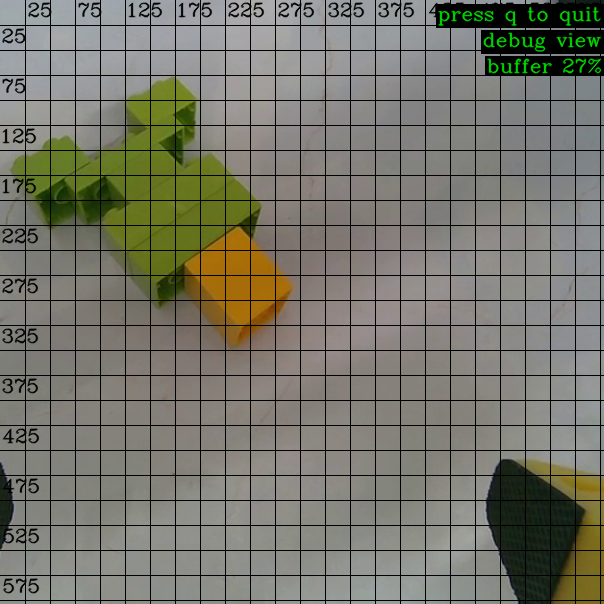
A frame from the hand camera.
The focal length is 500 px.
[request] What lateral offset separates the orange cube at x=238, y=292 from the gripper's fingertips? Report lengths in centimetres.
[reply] 0.4 cm to the left
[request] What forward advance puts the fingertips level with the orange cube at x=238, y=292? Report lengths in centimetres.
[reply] about 12.5 cm
